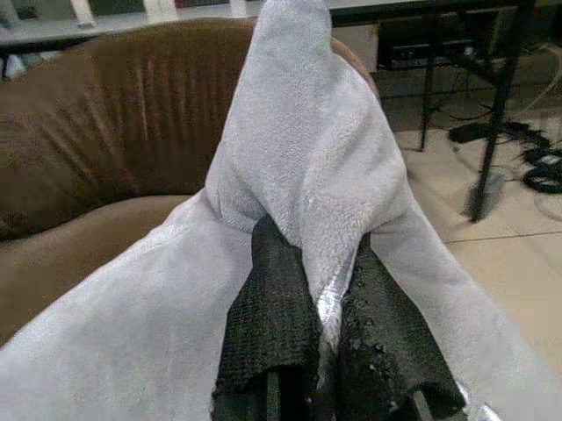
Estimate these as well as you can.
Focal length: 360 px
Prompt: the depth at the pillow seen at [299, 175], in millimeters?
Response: 88 millimeters

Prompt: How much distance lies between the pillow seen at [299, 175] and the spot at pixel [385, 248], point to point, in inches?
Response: 1.3 inches

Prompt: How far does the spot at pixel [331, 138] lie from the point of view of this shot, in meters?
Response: 0.093 meters

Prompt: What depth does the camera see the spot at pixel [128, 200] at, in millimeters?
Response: 874 millimeters

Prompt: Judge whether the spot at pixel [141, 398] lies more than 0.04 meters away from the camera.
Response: yep

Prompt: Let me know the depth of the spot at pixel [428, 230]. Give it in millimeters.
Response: 112 millimeters

